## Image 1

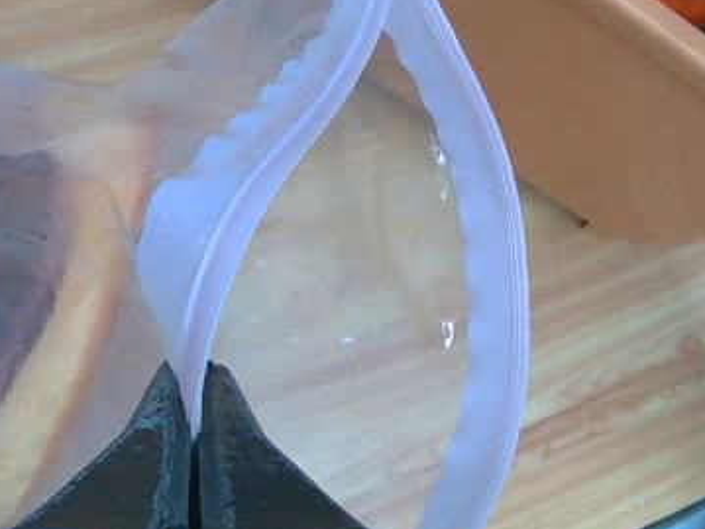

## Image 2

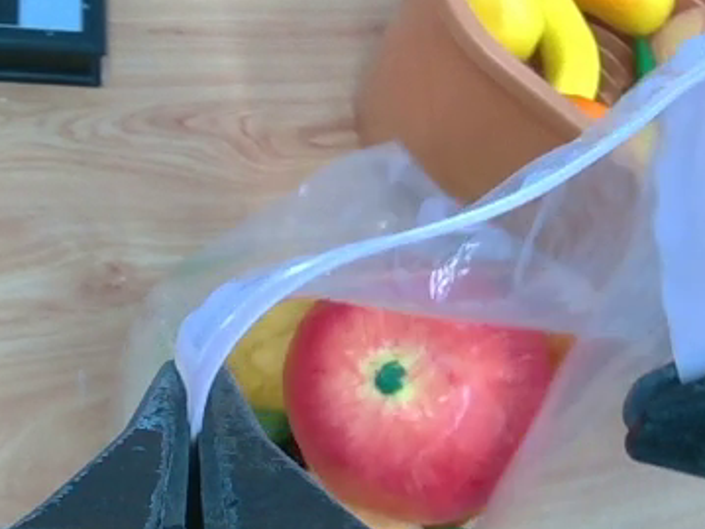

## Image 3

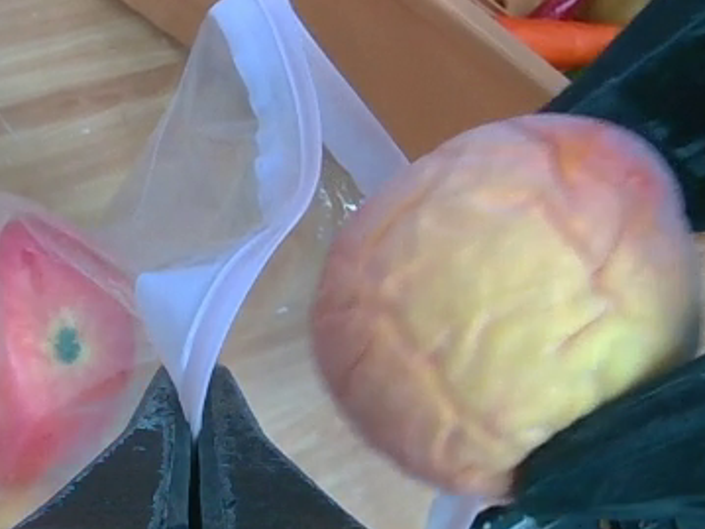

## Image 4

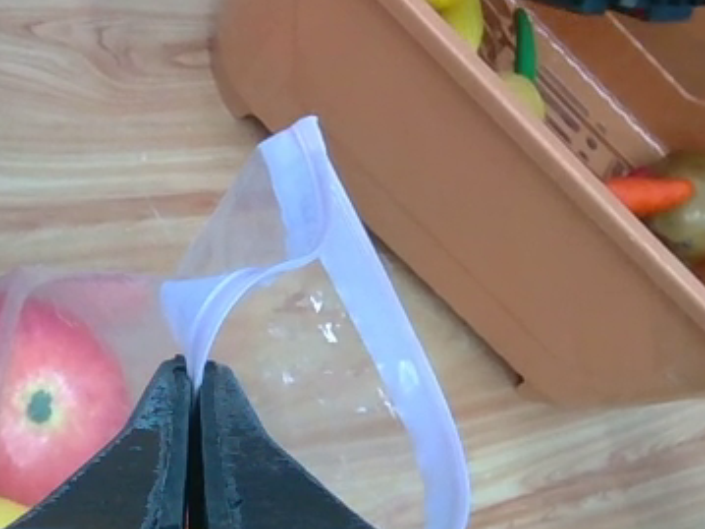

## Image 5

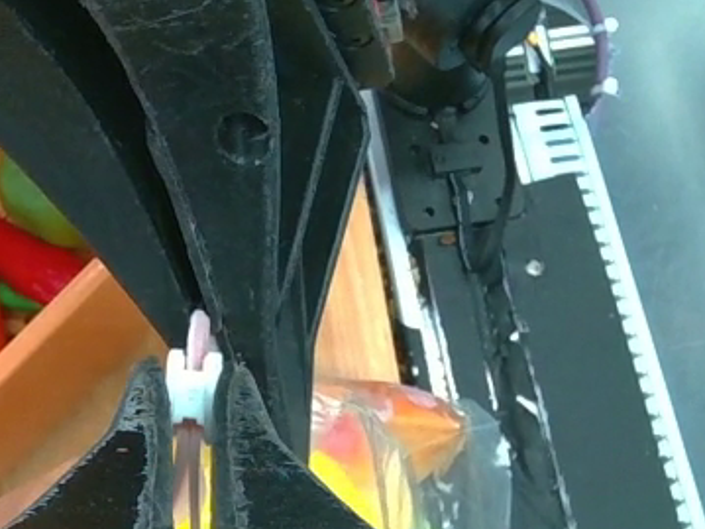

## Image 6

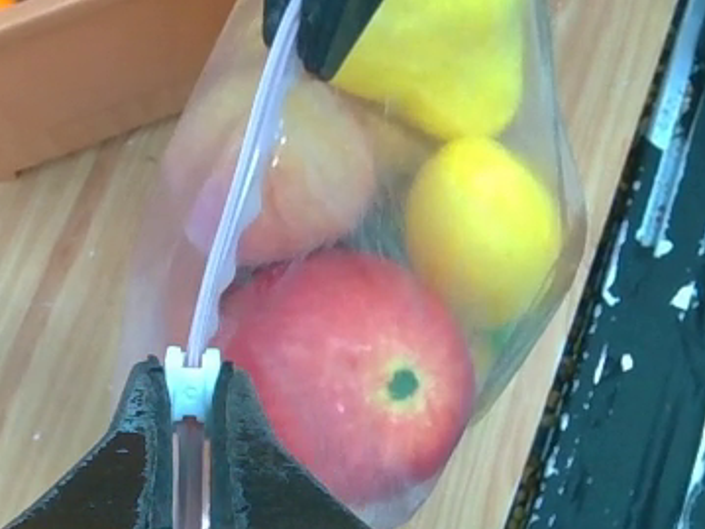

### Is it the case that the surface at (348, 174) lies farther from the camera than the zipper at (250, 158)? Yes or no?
Yes

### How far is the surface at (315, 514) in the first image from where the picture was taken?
8.4 centimeters

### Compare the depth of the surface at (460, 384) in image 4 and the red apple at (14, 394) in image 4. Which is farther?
The surface at (460, 384) in image 4

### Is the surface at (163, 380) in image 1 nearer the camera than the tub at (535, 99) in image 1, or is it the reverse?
The surface at (163, 380) in image 1

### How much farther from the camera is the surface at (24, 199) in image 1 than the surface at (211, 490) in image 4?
21.3 centimeters

